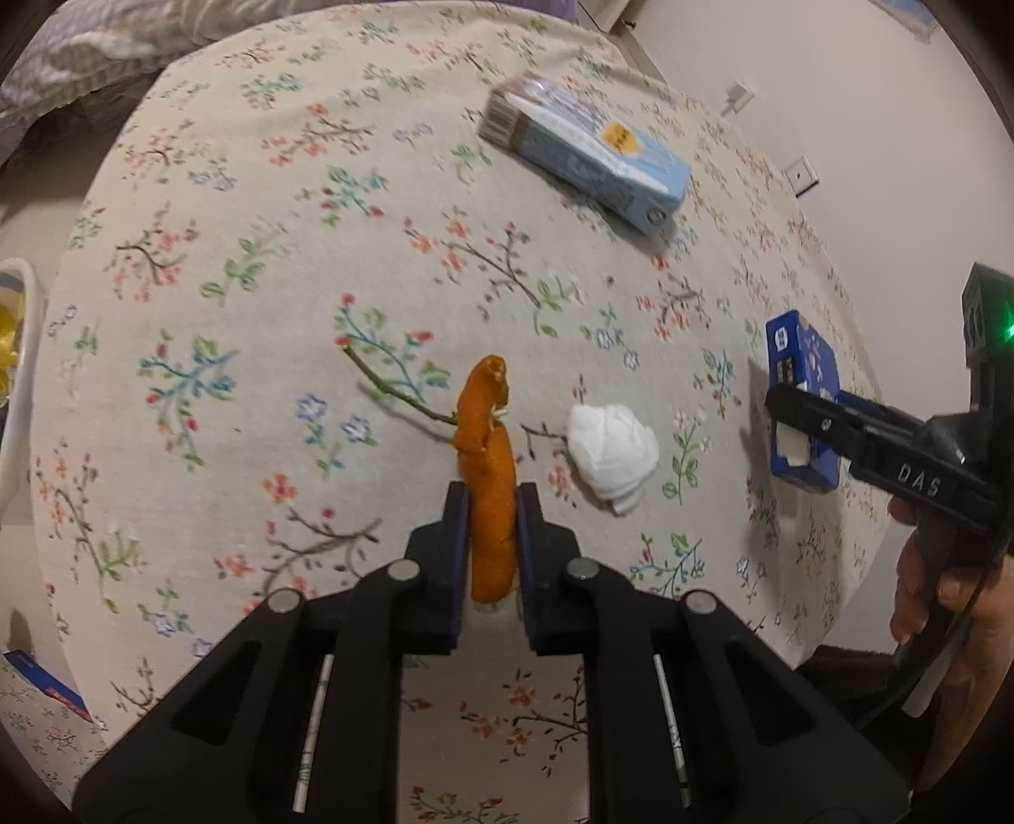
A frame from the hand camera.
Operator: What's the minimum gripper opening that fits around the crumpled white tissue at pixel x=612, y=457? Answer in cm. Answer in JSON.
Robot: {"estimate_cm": 4}
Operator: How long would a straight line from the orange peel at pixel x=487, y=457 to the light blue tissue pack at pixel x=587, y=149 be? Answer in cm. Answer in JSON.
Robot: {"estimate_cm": 16}
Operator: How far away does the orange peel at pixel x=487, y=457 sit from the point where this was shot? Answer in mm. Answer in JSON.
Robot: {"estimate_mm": 111}
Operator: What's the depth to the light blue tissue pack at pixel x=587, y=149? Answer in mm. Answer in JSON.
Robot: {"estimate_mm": 165}
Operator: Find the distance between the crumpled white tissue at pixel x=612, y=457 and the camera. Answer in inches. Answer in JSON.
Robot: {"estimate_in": 5}
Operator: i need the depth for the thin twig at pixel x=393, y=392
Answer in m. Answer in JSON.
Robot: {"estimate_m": 0.13}
